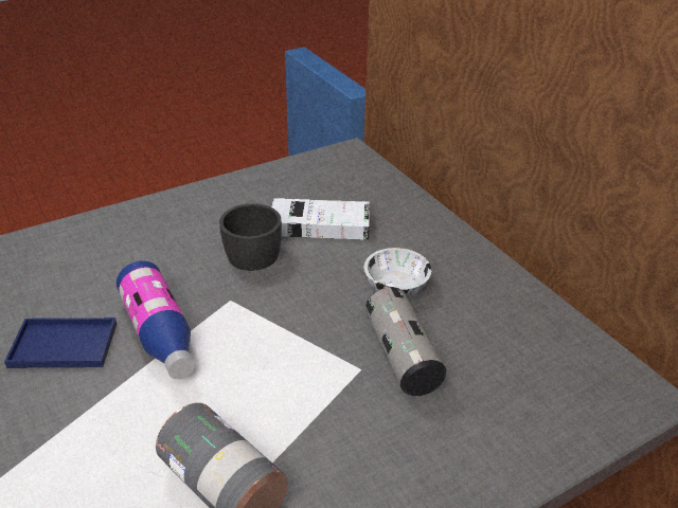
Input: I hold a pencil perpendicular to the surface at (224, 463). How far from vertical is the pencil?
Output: Roughly 15 degrees
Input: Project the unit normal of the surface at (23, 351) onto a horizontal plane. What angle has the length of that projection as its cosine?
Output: Roughly 90 degrees
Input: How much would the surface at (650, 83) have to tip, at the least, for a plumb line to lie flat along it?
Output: Roughly 0 degrees
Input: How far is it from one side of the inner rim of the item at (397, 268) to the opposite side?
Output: Roughly 7.8 centimeters
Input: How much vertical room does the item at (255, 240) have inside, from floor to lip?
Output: Roughly 5.0 centimeters
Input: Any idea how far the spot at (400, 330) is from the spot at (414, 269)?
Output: Roughly 17.0 centimeters
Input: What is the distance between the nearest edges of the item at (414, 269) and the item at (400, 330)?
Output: Roughly 1.5 centimeters
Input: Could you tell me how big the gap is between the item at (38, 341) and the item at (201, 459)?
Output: Roughly 16.0 centimeters
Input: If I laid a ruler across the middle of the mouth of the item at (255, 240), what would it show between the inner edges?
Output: Roughly 7.2 centimeters
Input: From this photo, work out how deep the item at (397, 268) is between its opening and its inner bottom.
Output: Roughly 2.6 centimeters
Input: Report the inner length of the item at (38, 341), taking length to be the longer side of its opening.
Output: Roughly 10.3 centimeters
